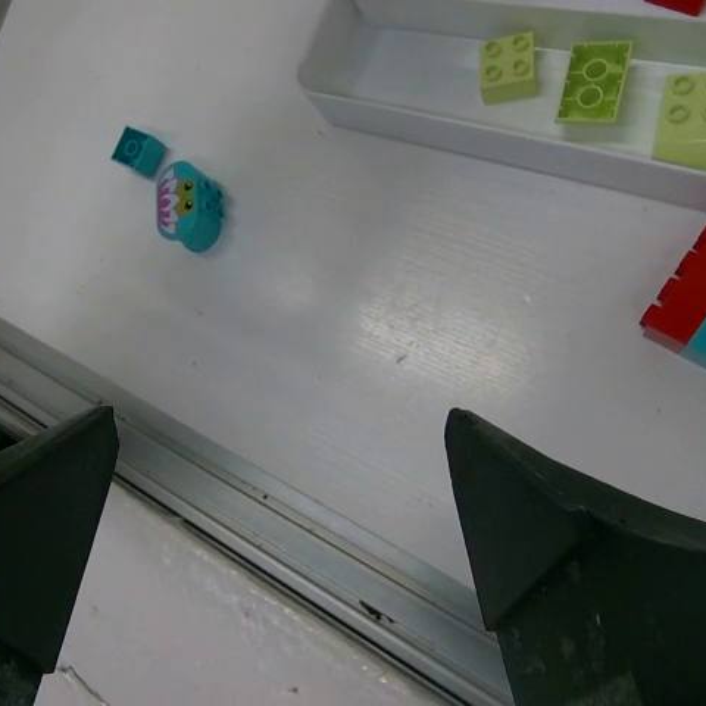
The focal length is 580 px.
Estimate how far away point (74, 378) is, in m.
0.50
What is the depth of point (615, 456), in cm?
31.1
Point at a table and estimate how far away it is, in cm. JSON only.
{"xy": [302, 325], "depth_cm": 40.6}
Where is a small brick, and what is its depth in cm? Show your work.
Pixel: (134, 149)
Endpoints: (131, 168), (148, 134)
Size in pixels = sqrt((148 - 131)^2 + (168 - 134)^2) = 38 px
True size: about 3.1 cm
Depth = focal length * true size / size in pixels = 580 * 3.1 / 38 = 47.3 cm
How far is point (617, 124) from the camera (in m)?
0.33
